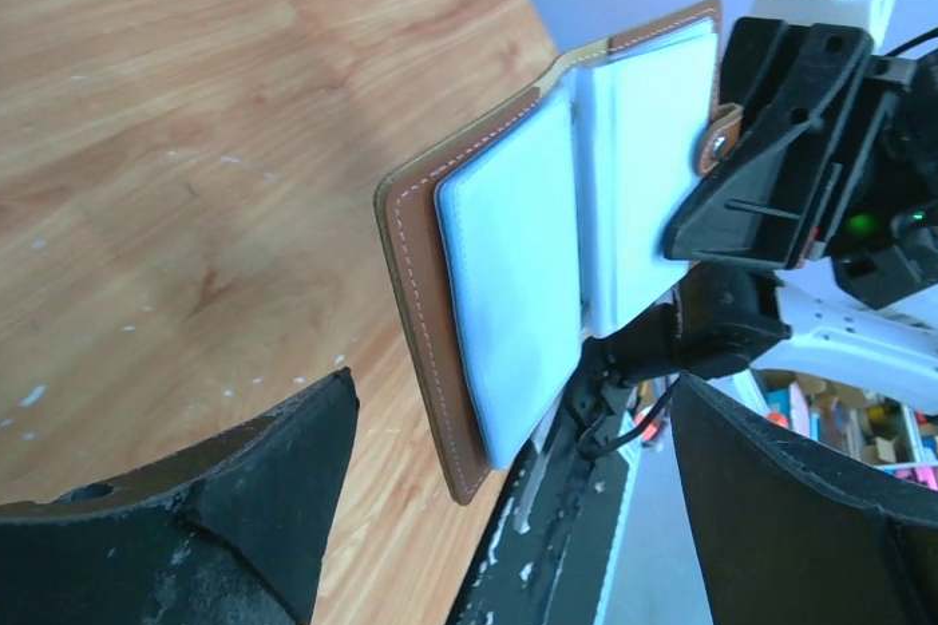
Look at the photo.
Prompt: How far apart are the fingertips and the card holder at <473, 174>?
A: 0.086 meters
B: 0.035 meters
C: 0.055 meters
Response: C

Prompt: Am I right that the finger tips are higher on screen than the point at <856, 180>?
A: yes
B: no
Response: B

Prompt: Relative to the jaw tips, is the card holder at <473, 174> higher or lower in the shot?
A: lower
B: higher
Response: B

